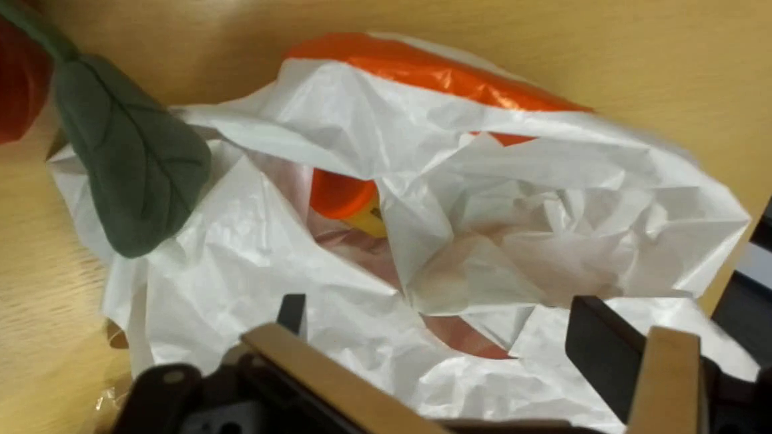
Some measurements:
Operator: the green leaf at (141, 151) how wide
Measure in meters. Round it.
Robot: Approx. 0.04 m.
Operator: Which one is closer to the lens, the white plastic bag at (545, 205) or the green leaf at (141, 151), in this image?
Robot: The green leaf.
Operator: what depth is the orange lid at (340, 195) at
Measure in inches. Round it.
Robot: Approx. 11 in.
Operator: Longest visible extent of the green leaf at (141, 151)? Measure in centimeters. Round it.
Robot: Approx. 8 cm.
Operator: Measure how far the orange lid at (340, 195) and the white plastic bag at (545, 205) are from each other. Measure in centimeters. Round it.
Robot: Approx. 12 cm.
